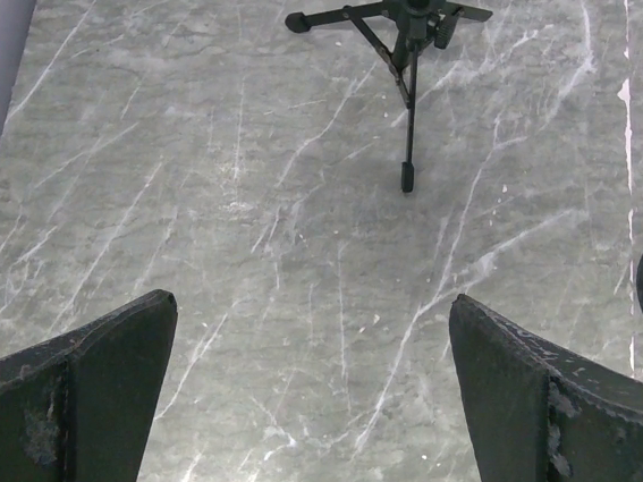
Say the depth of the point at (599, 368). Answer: 8.9 cm
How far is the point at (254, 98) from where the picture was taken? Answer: 39.9 cm
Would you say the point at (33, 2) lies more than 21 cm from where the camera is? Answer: yes
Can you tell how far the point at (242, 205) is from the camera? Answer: 38.1 cm
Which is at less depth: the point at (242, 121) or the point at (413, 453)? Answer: the point at (413, 453)
